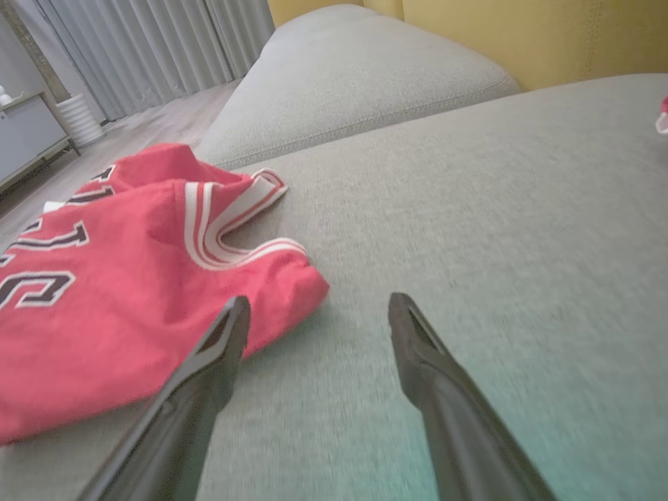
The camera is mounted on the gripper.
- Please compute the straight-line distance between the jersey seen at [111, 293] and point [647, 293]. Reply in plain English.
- It comes to 23.6 centimetres.
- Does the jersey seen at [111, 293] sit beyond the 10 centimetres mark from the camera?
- yes
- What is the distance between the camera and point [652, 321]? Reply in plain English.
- Maybe 13.3 centimetres.
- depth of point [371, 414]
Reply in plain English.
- It's about 12.9 centimetres away.
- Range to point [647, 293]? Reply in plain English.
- Somewhere near 14.3 centimetres.
